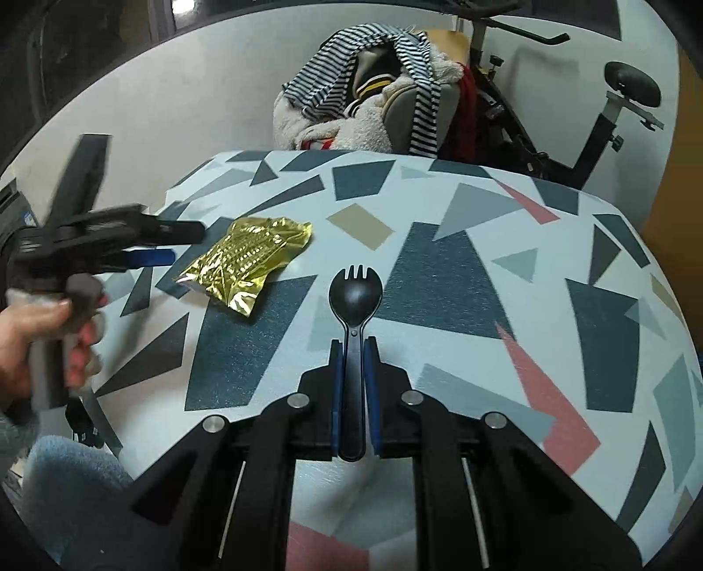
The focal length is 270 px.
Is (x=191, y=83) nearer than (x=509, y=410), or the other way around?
(x=509, y=410)

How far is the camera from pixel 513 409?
5.74 inches

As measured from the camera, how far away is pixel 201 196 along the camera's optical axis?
1.419 feet

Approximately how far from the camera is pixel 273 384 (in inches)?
7.18

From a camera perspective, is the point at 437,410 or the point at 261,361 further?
the point at 261,361

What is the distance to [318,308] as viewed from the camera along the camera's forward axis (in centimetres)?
22.8

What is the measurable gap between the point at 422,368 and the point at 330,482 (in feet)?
0.329

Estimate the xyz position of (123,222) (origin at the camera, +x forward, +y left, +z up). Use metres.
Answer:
(0.128, 0.152, 0.040)

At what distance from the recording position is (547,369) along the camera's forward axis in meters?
0.159

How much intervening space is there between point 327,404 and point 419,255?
207mm

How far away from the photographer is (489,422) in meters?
0.068

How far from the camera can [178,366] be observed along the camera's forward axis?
196 mm

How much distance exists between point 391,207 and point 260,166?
0.323 m

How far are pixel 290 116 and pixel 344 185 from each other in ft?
2.016

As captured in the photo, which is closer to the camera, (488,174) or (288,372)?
(288,372)

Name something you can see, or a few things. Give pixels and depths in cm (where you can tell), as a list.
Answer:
- exercise bike (615, 106)
- wrapper (246, 259): 24.6 cm
- black plastic spork (355, 294): 13.5 cm

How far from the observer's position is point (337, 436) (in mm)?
68

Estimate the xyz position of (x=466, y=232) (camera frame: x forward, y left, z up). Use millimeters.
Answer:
(281, -128, 55)
